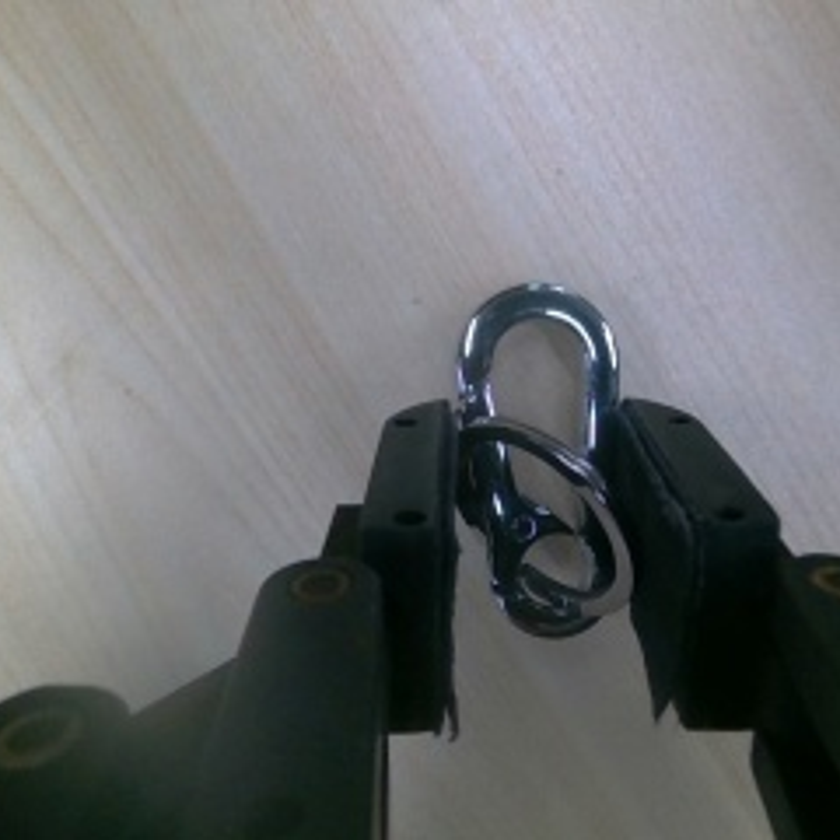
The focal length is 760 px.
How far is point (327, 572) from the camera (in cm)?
7.1
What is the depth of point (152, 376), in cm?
12.1
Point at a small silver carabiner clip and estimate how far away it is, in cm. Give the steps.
Position in the image: (554, 607)
Edge pixels: (528, 285), (552, 634)
Apparent size = sqrt((552 - 528)^2 + (634 - 285)^2) = 350 px
Physical size: about 4.6 cm
Depth = focal length * physical size / apparent size = 760 * 4.6 / 350 = 10.0 cm
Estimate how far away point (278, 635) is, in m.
0.064
